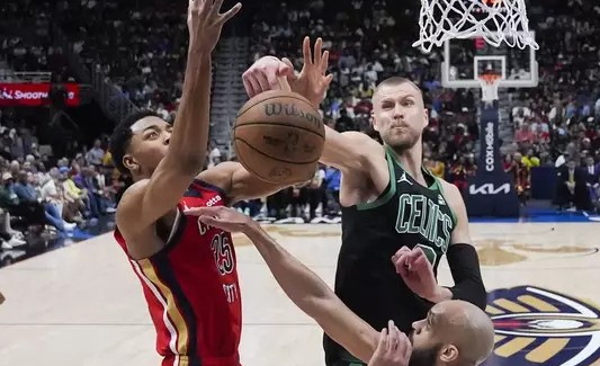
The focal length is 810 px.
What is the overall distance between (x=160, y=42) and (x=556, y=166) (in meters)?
12.8

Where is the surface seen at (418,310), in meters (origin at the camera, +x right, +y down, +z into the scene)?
(0.42, 0.45, 2.88)

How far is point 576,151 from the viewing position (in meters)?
18.3

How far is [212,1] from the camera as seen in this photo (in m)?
2.14

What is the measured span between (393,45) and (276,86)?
22675mm

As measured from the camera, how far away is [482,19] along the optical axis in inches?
311

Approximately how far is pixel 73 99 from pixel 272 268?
1924 centimetres

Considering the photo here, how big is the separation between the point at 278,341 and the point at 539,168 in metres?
13.7

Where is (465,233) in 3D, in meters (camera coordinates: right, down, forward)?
(0.64, 0.19, 3.10)

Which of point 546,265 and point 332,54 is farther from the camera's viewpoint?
point 332,54

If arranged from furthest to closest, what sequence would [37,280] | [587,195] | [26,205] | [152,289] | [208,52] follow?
[587,195] → [26,205] → [37,280] → [152,289] → [208,52]

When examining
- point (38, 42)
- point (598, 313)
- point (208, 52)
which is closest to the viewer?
point (208, 52)

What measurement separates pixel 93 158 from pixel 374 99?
15894 mm

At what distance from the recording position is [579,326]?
6245 millimetres

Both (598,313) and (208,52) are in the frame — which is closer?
(208,52)

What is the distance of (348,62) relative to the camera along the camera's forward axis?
76.9 feet

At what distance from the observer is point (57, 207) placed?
1349cm

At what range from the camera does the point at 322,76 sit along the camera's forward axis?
2731 millimetres

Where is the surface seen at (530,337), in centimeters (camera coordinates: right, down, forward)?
(168, 113, 588)

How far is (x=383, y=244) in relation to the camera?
9.45ft

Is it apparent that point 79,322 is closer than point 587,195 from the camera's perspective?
Yes

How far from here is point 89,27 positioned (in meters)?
25.4

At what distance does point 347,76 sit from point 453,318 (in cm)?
2125
